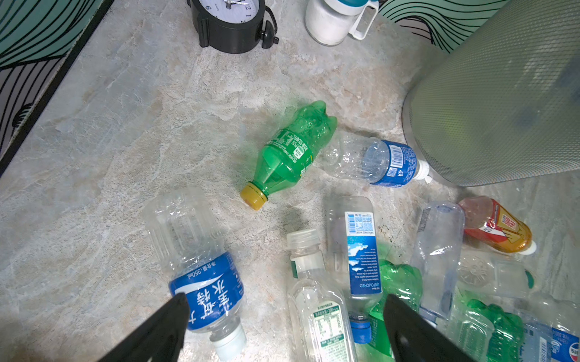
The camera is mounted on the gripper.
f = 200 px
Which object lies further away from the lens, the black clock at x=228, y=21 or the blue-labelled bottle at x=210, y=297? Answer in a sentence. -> Looking at the black clock at x=228, y=21 and the blue-labelled bottle at x=210, y=297, the one further back is the black clock.
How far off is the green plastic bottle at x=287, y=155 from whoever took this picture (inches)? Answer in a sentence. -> The depth of the green plastic bottle at x=287, y=155 is 9.4 in.
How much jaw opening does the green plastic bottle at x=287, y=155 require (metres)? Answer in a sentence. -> The estimated width of the green plastic bottle at x=287, y=155 is 0.054 m.
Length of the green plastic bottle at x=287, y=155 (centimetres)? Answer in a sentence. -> Physically, the green plastic bottle at x=287, y=155 is about 15.7 cm in length.
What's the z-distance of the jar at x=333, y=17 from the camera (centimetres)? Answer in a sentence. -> From where the picture was taken, the jar at x=333, y=17 is about 32.3 cm away.
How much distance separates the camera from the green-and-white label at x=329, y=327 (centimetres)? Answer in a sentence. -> From the lens, the green-and-white label at x=329, y=327 is about 21.3 cm away.
